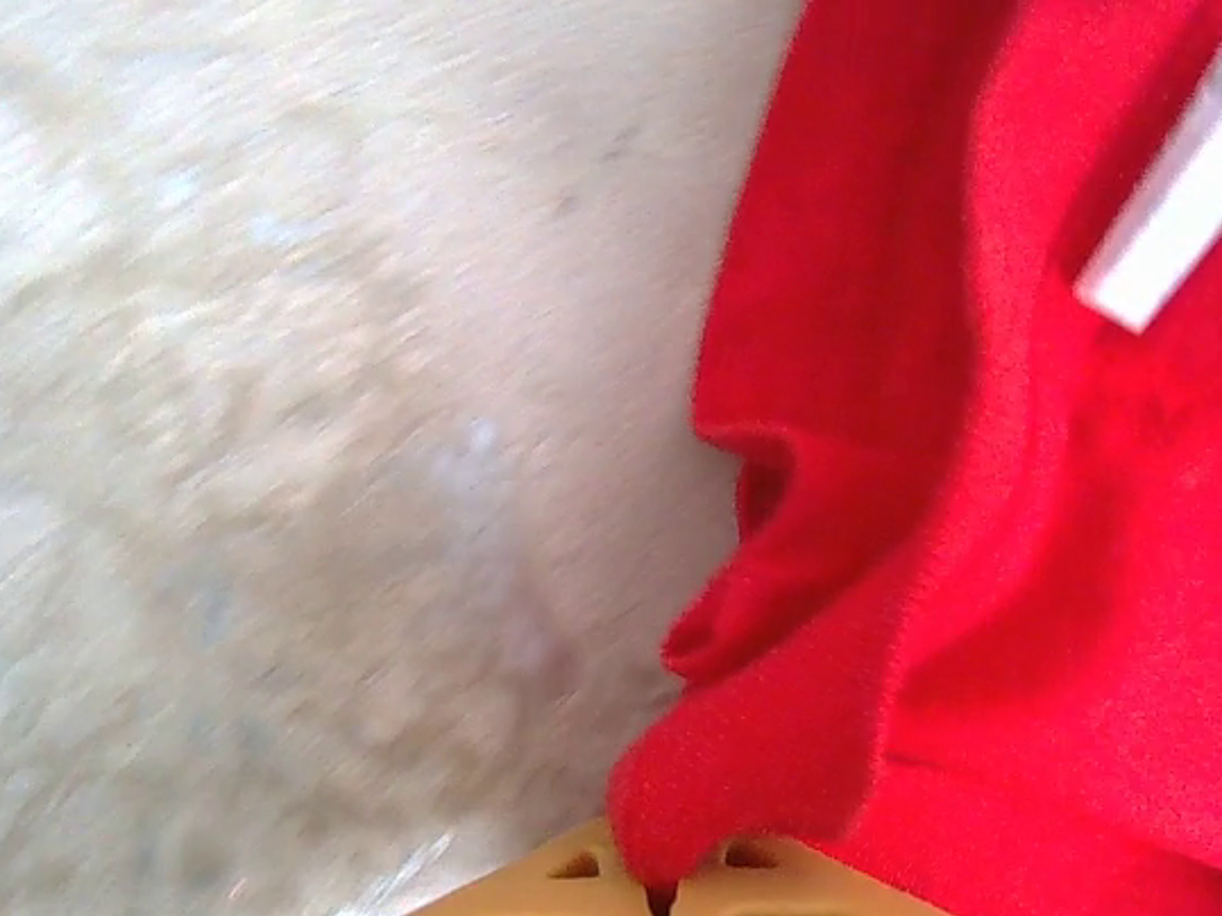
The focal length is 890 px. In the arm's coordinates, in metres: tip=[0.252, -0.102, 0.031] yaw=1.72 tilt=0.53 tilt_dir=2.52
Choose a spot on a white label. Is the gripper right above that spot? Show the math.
White label: pixel (1209, 171)
Going straight down, the gripper lands at: (603, 800)
Offset right in the image ~ 0.073 m
Offset up in the image ~ 0.080 m
Image right, in the arm's axes = (cos(yaw), sin(yaw)) = (cos(1.72), sin(1.72)) = (-0.149, 0.989)
Image up, in the arm's axes = (-sin(yaw), cos(yaw)) = (-0.989, -0.149)
Move = offset right * image right + offset up * image up = 0.073 * (-0.149, 0.989) + 0.080 * (-0.989, -0.149) = (-0.090, 0.060) m
New position = tip + move = (0.252, -0.102) + (-0.090, 0.060) = (0.162, -0.042) m
Length of the move = sqrt((-0.090)**2 + 0.060**2) = 0.108 m
Lined up (within 0.02 m)? 0.108 >= 0.02, so no
